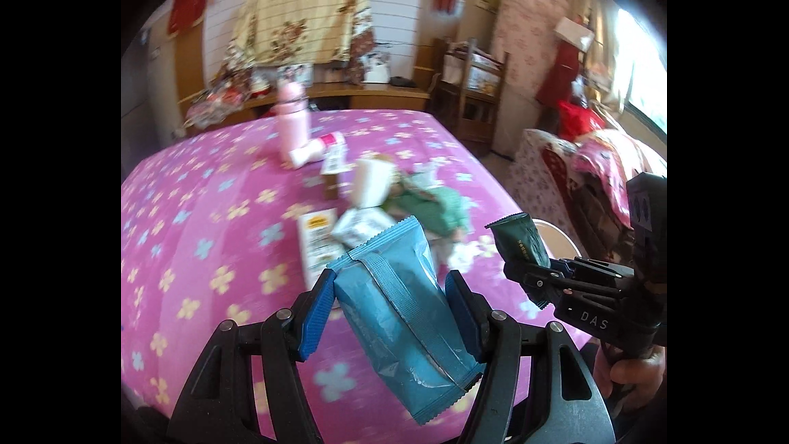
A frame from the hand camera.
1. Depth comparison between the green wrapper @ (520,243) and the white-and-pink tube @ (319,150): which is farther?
white-and-pink tube
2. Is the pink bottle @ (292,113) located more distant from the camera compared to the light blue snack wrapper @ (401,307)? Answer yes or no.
yes
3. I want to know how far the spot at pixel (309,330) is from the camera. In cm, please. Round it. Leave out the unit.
7
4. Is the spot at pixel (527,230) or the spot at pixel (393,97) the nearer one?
spot at pixel (527,230)
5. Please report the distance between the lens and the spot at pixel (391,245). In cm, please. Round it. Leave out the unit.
14
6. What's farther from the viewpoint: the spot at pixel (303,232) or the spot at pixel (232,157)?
spot at pixel (232,157)
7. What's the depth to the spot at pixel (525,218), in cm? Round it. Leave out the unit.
16
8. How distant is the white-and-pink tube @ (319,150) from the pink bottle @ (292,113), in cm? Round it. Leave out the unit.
10
